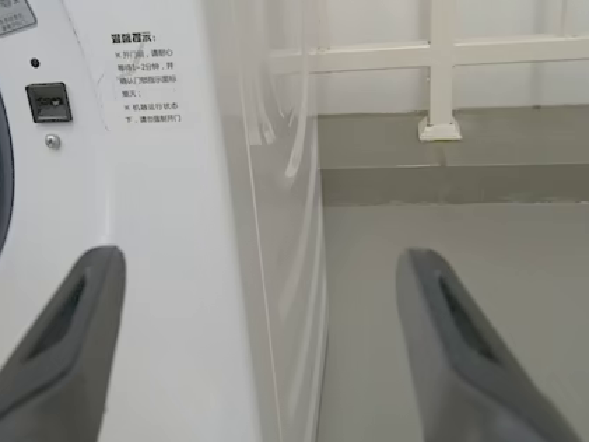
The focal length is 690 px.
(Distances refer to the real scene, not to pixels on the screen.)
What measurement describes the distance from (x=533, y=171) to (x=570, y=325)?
353 millimetres

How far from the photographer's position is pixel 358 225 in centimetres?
118.6

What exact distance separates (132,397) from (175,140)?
183 mm

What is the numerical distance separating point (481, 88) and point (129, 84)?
1188 mm

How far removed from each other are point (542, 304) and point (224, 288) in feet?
2.233

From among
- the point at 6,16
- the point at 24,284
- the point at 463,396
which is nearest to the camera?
the point at 463,396

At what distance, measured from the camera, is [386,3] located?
4.385 ft

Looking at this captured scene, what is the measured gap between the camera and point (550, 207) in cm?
118.7

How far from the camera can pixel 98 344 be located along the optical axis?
0.090m

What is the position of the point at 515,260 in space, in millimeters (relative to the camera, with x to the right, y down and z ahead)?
(324, 60, 1048)

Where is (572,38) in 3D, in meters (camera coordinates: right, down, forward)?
(0.485, -0.321, 1.241)

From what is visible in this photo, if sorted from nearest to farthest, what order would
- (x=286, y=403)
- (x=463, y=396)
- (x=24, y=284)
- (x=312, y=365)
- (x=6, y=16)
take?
(x=463, y=396) < (x=6, y=16) < (x=24, y=284) < (x=286, y=403) < (x=312, y=365)

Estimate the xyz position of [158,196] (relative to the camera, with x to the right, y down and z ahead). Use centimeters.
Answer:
(-7.3, -1.3, 35.9)

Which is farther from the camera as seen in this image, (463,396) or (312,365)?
(312,365)

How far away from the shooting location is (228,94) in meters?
0.350

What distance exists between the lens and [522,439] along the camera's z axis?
0.244ft

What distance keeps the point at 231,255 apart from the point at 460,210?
0.894 m

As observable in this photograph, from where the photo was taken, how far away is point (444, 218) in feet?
3.894

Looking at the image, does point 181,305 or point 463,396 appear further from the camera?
point 181,305

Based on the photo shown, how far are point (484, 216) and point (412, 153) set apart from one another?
0.570 feet

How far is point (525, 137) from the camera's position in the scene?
1.285 metres

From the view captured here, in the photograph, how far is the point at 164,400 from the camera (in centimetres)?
42.9

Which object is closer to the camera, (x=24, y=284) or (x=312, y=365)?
(x=24, y=284)
